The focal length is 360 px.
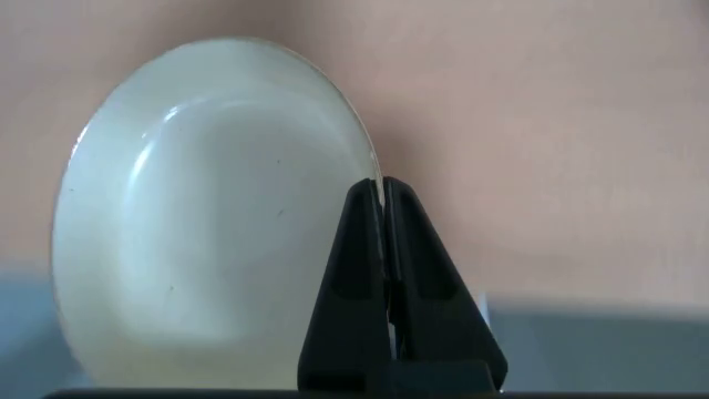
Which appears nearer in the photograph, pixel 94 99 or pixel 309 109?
pixel 309 109

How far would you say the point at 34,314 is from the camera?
19.1 centimetres

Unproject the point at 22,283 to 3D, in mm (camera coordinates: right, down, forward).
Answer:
(-179, 46, 194)

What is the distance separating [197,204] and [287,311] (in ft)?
0.202

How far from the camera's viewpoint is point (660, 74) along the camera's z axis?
188 millimetres

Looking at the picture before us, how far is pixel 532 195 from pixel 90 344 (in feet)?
0.673

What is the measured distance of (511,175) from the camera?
18.3cm

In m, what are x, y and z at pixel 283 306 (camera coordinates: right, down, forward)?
(-0.029, 0.045, 0.150)

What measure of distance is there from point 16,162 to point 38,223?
1.64 inches

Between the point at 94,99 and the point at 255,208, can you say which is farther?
the point at 94,99

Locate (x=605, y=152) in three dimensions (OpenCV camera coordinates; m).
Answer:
(0.126, -0.023, 0.182)

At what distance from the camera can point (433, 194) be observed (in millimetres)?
185

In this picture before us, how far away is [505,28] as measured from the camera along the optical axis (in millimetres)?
200

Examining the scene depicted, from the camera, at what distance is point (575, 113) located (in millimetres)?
187

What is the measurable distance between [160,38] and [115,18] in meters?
0.035

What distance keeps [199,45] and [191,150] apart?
44 millimetres

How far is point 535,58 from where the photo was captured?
0.195 meters

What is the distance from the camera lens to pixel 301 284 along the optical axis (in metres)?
0.149

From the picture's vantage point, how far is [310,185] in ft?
0.489
